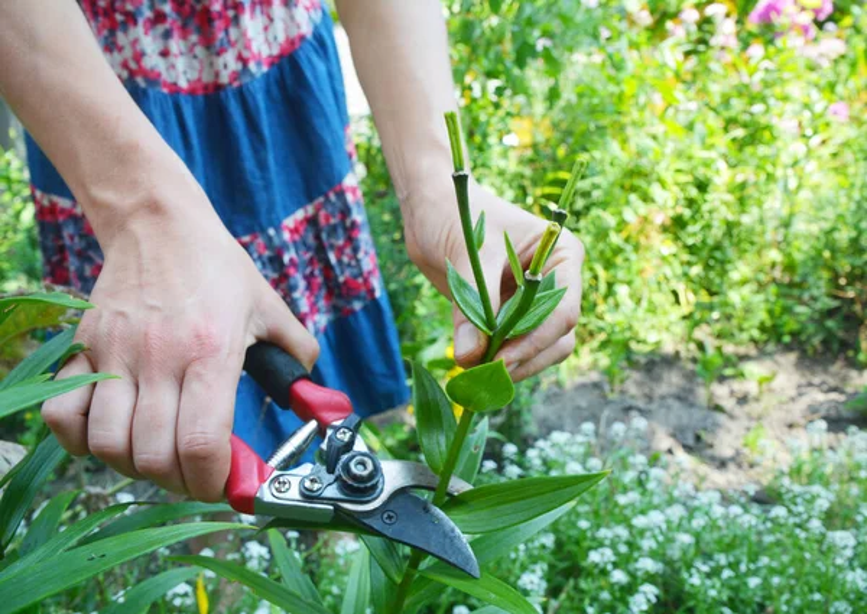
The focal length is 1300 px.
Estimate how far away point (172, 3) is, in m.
0.75
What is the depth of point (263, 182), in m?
0.80
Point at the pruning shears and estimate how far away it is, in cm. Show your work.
Position in the image: (338, 470)
Endpoints: (246, 369), (477, 568)
Apparent span = √((477 − 246)² + (568 − 369)²) = 305 px
True span ≈ 13.0 cm
Distance = focal length × true span ÷ apparent span = 1300 × 13.0 ÷ 305 = 55.4 cm
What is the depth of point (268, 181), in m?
0.80
